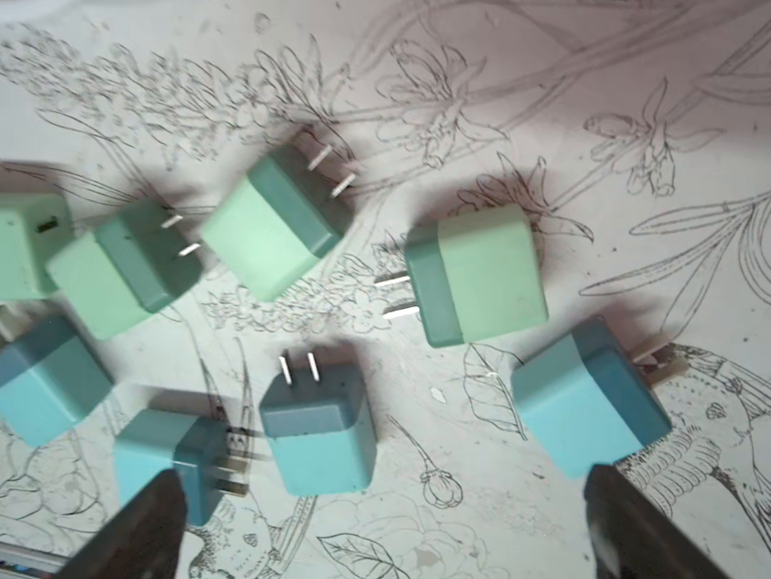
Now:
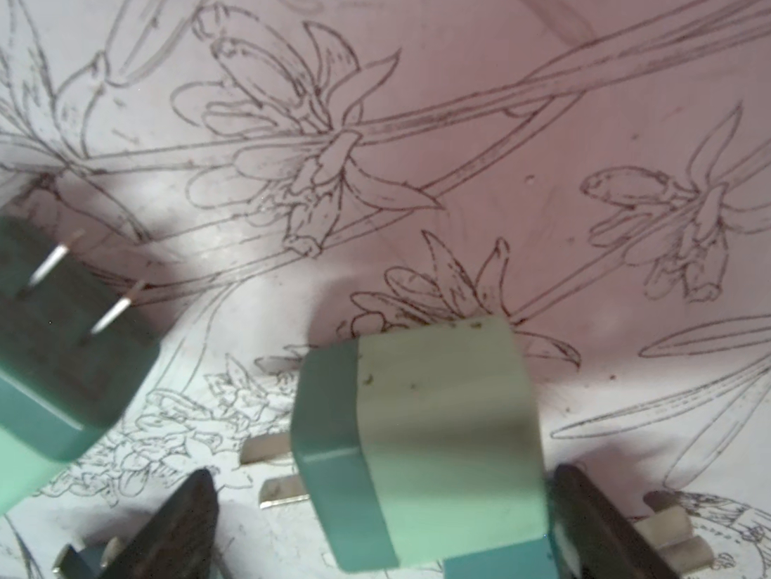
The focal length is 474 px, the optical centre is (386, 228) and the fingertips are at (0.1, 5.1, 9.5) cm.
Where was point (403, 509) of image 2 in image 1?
[462, 288]
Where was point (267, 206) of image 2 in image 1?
[416, 139]
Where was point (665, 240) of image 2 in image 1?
[635, 156]
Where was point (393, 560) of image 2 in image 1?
[459, 334]
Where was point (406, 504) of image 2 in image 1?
[463, 283]
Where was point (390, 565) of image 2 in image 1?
[458, 340]
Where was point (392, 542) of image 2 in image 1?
[457, 316]
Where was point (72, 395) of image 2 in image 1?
[325, 219]
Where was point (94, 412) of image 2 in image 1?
[334, 229]
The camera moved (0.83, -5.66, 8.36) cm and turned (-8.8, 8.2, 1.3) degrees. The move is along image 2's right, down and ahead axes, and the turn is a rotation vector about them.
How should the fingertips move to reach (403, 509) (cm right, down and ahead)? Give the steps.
Same point in image 1: (462, 288)
Lens distortion: small
Corrected for the turn = (462, 288) rotated by (8.8, -8.2, -1.3) degrees = (394, 214)
Disparity in y = 214 - 509 = -295 px
Pixels from centre = 214 - 228 = -14 px
Depth = (focal length · move down - pixels from centre · move ahead) / disparity = (474 · (-5.66) - (-14) · 8.36) / (-295) = (-2682.84 - (-117.04)) / (-295) = -2565.8 / (-295) = 8.7 cm
Right of the camera ≈ 0.3 cm
Down from the camera ≈ 4.8 cm
Offset = (right, down, depth) - fingertips = (0.3, 4.8, 8.7) - (0.1, 5.1, 9.5) = (0.2, -0.3, -0.8) cm
Is that point where the fingertips would close? yes
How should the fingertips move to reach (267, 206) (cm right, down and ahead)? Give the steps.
Same point in image 1: (416, 139)
Lens distortion: small
Corrected for the turn = (416, 139) rotated by (8.8, -8.2, -1.3) degrees = (345, 61)
Disparity in y = 61 - 206 = -145 px
Pixels from centre = 61 - 228 = -167 px
Depth = (focal length · move down - pixels from centre · move ahead) / disparity = (474 · (-5.66) - (-167) · 8.36) / (-145) = (-2682.84 - (-1396.12)) / (-145) = -1286.72 / (-145) = 8.9 cm
Right of the camera = (x - centre x) · depth / focal length = (267 - 386) · 8.9 / 474 = -2.2 cm
Down from the camera = (y - centre y) · depth / focal length = (206 - 228) · 8.9 / 474 = -0.4 cm
Offset = (right, down, depth) - fingertips = (-2.2, -0.4, 8.9) - (0.1, 5.1, 9.5) = (-2.3, -5.5, -0.6) cm
Is that point where the fingertips would close? no
